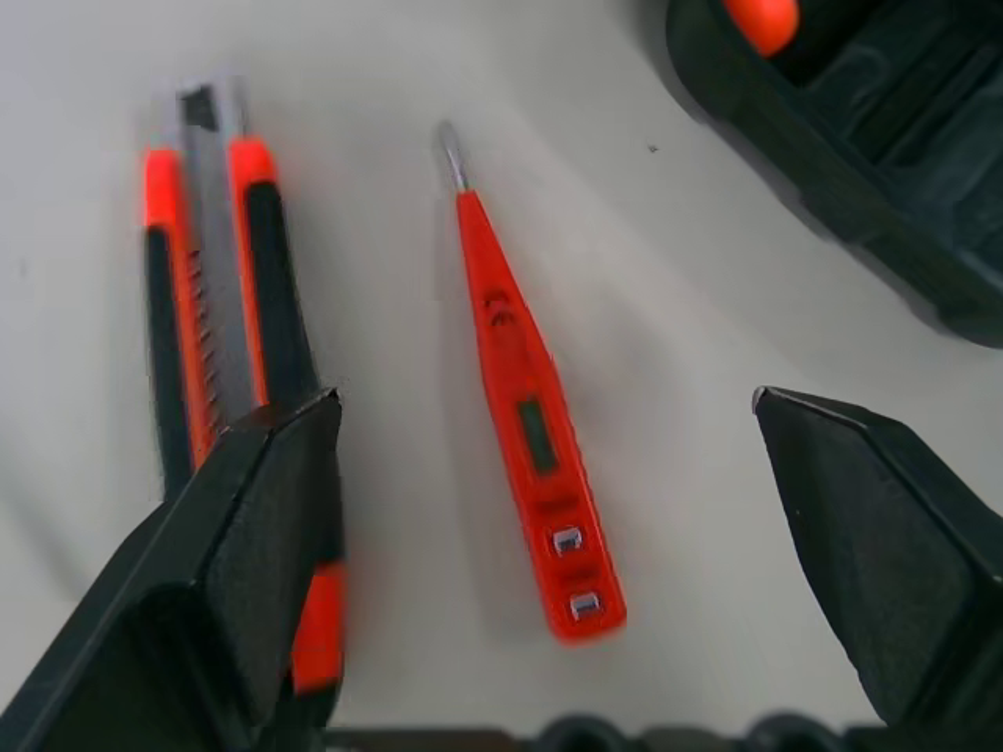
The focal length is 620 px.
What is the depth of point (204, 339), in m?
0.14
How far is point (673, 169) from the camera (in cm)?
15.2
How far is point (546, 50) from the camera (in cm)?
15.4
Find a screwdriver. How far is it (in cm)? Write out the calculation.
Position in the image: (572, 564)
Edges: (453, 128), (592, 636)
Size in the image = √((592 - 453)² + (636 - 128)²) = 527 px
Physical size ≈ 12.2 cm
Depth = focal length × physical size / size in the image = 620 × 12.2 / 527 = 14.4 cm
